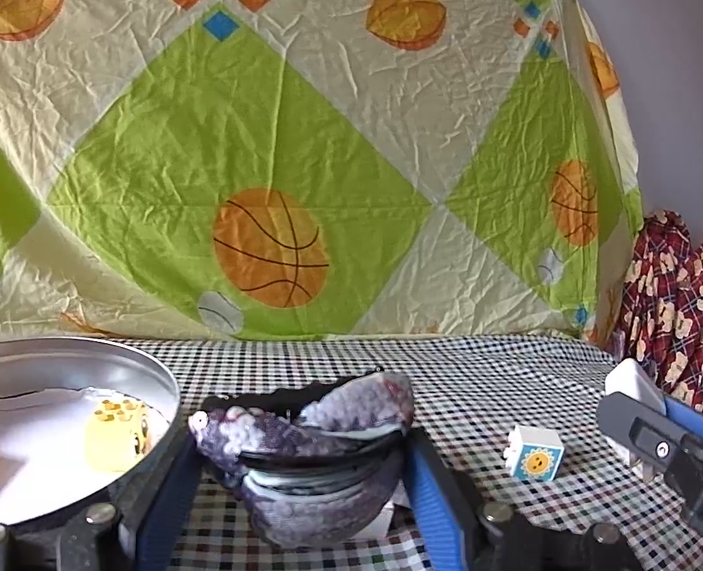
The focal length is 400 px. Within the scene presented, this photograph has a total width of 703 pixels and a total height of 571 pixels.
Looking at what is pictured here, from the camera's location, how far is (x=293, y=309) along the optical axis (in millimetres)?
535

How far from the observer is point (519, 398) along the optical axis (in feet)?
1.377

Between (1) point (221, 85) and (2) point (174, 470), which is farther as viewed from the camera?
(1) point (221, 85)

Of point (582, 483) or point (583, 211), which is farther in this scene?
point (583, 211)

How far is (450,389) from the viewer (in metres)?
0.429

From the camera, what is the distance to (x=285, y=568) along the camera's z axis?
16.3cm

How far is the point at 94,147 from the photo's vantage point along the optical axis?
1.297 ft

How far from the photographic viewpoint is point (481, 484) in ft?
0.833

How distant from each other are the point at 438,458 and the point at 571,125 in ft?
2.464

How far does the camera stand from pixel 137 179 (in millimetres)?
424

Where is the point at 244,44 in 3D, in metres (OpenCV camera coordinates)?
(-0.126, -0.323, 0.434)

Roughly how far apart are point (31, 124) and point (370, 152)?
46.0cm

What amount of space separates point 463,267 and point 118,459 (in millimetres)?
534

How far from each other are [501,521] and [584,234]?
724 mm

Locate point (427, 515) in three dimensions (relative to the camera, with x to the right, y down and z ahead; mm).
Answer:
(21, 57, 87)

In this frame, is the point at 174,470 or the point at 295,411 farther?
the point at 295,411

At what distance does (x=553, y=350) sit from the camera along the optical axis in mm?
578

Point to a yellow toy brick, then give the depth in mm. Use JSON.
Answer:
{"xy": [117, 434], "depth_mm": 198}
